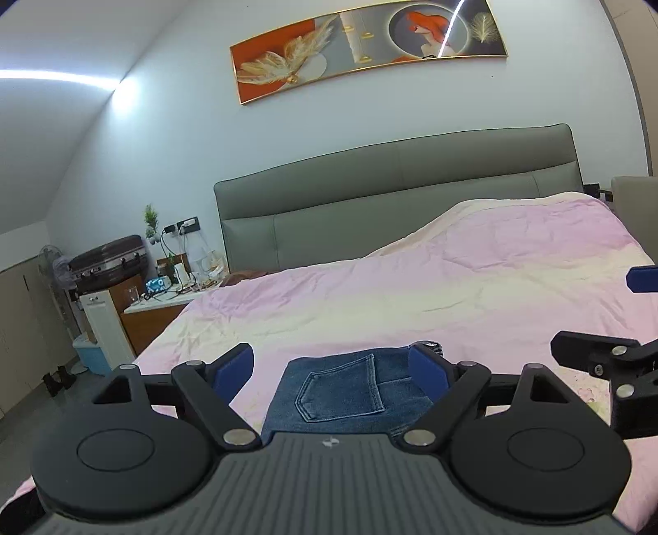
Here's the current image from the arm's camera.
Find the blue denim pants. Give the pixel, then the depth in m. -> (346, 394), 0.46 metres
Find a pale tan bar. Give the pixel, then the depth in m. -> No pale tan bar in view, so I can't say.
What is the distance between point (469, 155) and point (233, 425), measured point to point? Answer in a sentence. -> The 3D distance between point (469, 155) and point (233, 425) comes to 1.44 metres.
